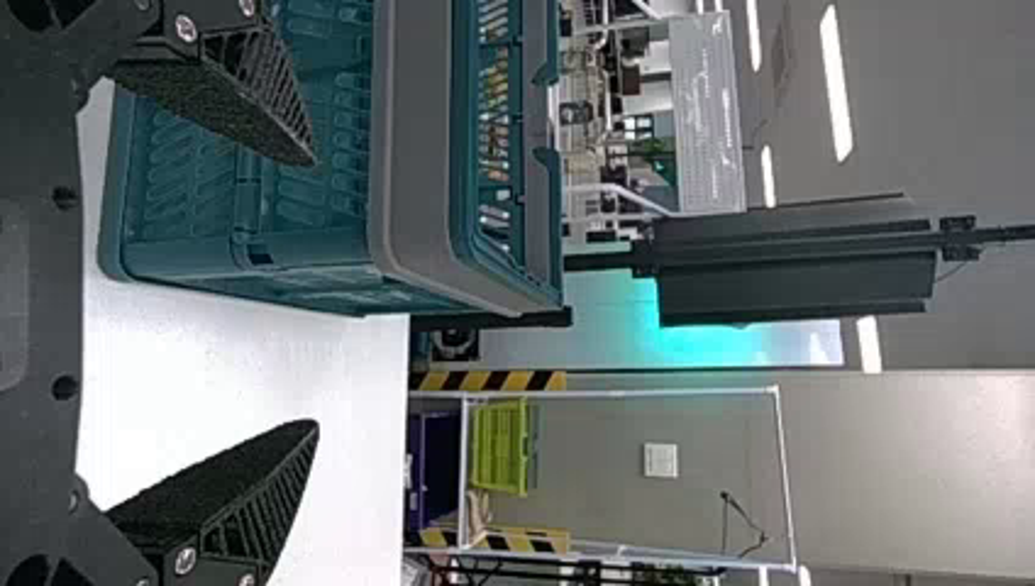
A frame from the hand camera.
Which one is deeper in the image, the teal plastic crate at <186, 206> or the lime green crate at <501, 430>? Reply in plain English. Out of the lime green crate at <501, 430> and the teal plastic crate at <186, 206>, the one further from the camera is the lime green crate.
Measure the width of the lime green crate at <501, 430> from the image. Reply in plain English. The real width of the lime green crate at <501, 430> is roughly 0.209 meters.
